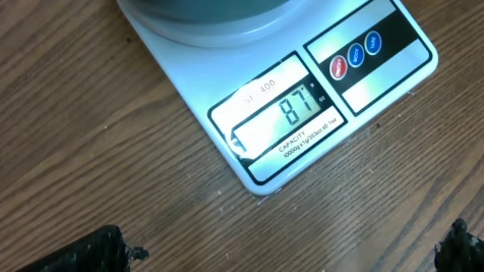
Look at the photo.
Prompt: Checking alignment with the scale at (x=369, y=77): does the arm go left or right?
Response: right

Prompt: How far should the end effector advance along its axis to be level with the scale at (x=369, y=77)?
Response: 13.2 centimeters

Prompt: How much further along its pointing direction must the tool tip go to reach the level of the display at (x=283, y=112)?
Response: 11.5 centimeters

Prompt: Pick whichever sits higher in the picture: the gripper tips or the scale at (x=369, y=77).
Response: the scale at (x=369, y=77)

